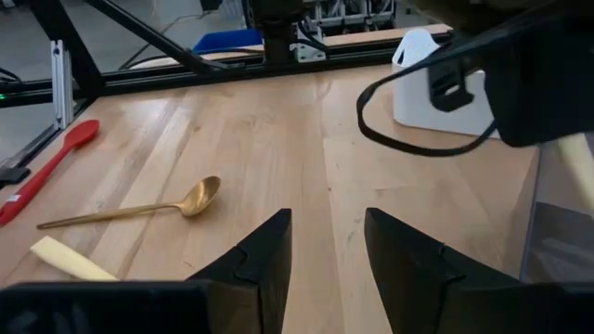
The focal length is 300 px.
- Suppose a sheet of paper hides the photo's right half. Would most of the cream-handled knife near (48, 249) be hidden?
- no
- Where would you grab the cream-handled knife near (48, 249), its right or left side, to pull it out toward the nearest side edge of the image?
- left
